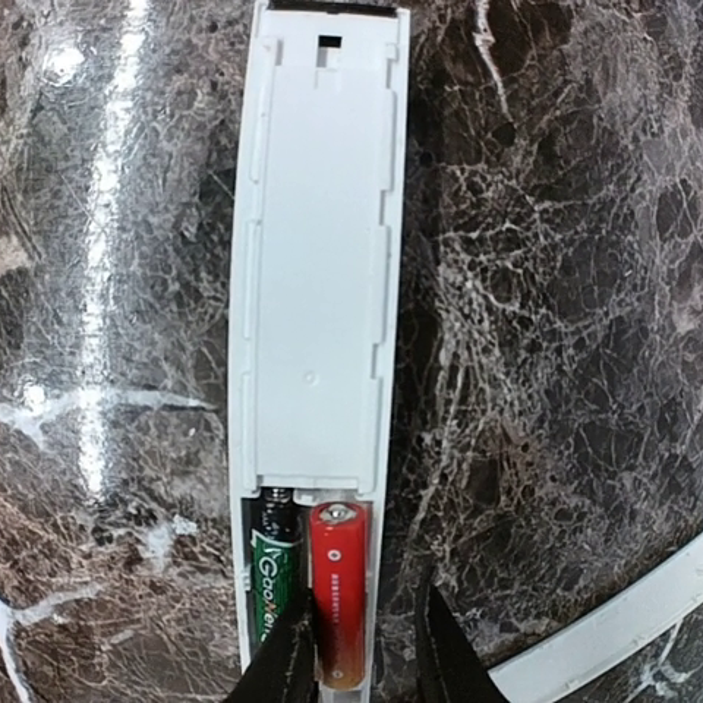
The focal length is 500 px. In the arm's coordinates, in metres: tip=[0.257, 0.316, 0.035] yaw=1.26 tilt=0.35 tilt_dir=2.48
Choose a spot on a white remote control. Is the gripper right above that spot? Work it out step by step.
White remote control: pixel (315, 279)
Spot straight below the gripper: (364, 607)
Error right in the picture ~ -0.007 m
Error up in the picture ~ 0.065 m
Picture right, in the arm's axes = (cos(yaw), sin(yaw)) = (cos(1.26), sin(1.26)) = (0.306, 0.952)
Picture up, in the arm's axes = (-sin(yaw), cos(yaw)) = (-0.952, 0.306)
Move = error right * picture right + error up * picture up = -0.007 * (0.306, 0.952) + 0.065 * (-0.952, 0.306) = (-0.064, 0.013) m
New position = tip + move = (0.257, 0.316) + (-0.064, 0.013) = (0.193, 0.329) m
Length of the move = sqrt((-0.064)**2 + 0.013**2) = 0.065 m
Lined up (within 0.02 m)? 0.065 >= 0.02, so no
